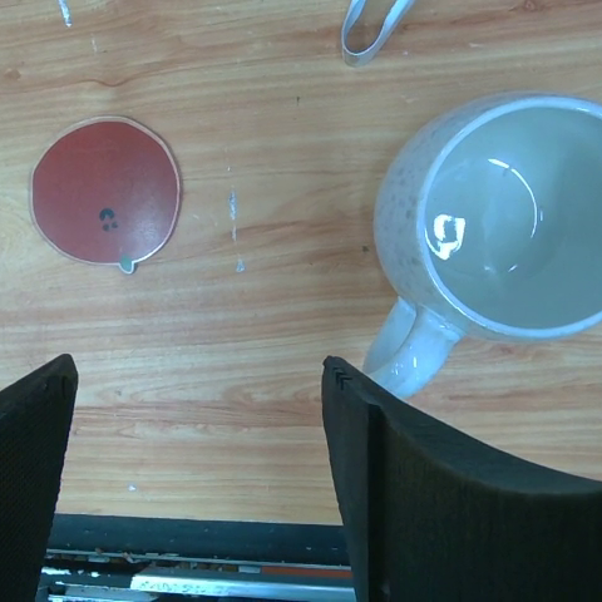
Which image half, left or right, should the arm drop a lid in so it shares a side with the off-white mug?

right

Would a gripper nudging the off-white mug straight to the image's closest side edge push it left or right?

right

Does the red coaster at (107, 184) come after or before the image centre in a right-to-left scan?

after

